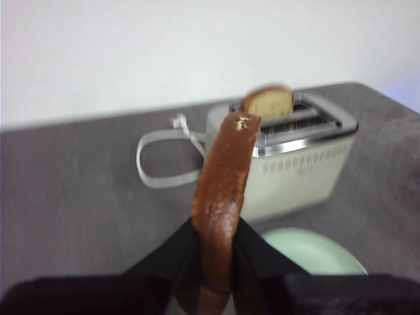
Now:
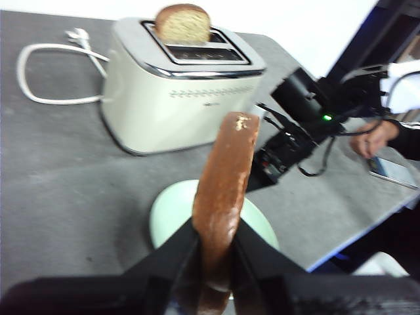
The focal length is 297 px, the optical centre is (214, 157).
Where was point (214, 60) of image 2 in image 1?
[300, 128]
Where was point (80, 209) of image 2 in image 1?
hidden
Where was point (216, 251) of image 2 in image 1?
moved
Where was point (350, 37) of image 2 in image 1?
out of view
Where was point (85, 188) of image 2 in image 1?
hidden
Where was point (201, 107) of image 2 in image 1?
[294, 175]
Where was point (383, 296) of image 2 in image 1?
on the gripper
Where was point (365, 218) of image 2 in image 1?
out of view
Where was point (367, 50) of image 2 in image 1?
out of view
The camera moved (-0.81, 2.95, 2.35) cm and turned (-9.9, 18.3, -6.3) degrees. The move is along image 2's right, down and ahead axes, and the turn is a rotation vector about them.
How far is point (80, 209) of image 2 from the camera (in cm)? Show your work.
In image 1: hidden, so can't triangulate
Depth ~ 41.6 cm
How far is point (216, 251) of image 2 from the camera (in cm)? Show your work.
In image 1: it moved, so can't triangulate
Depth ~ 10.0 cm
